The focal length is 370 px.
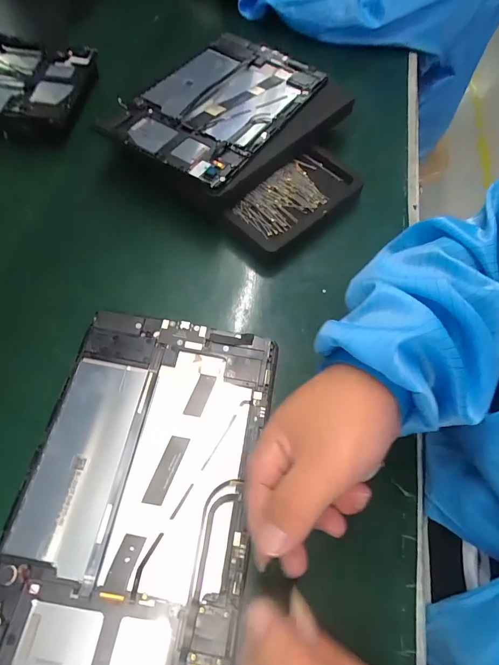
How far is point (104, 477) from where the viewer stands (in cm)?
24.6

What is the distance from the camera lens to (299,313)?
0.325 metres

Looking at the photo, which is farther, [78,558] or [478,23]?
[478,23]

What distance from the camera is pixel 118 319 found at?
29.6 cm

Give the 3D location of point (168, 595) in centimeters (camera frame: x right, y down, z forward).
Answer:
(-4.8, 15.6, 21.8)

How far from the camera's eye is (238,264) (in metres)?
0.355

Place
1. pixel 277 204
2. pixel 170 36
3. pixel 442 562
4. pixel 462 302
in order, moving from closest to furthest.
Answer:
pixel 462 302 < pixel 442 562 < pixel 277 204 < pixel 170 36

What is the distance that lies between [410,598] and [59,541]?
22.8cm

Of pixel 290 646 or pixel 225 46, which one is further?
pixel 225 46

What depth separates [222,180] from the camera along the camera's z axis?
33.5 centimetres

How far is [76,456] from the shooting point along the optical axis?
250mm

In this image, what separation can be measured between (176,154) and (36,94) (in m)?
0.205

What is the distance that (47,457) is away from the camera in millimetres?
249

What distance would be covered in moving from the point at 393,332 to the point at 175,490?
0.172m

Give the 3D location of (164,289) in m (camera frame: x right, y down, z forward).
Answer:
(-0.078, -0.040, 0.337)

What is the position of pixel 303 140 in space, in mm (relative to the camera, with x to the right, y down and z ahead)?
(58, -207, 397)

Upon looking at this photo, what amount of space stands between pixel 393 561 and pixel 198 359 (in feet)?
0.648

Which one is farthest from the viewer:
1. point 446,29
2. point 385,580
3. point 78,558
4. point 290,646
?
point 446,29

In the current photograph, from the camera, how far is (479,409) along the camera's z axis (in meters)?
0.205

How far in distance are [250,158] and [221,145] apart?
31mm

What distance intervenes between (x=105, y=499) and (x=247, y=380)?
0.408 feet

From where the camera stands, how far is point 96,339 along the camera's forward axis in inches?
11.37

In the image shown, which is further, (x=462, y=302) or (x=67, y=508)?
(x=67, y=508)
